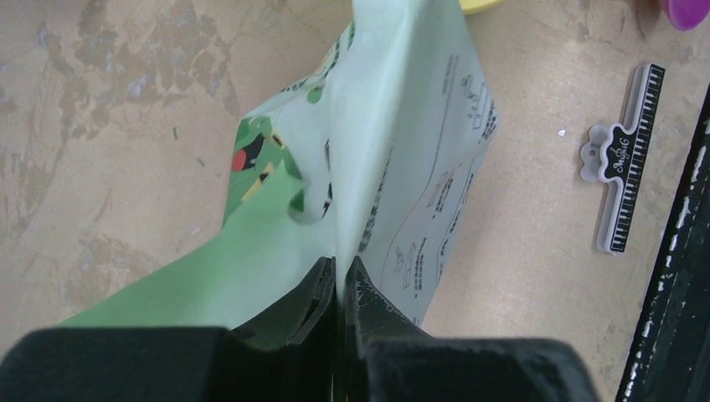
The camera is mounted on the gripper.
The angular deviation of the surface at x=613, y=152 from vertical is 68 deg.
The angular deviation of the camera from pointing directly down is 6 deg.
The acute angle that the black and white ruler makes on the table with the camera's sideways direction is 79 deg.
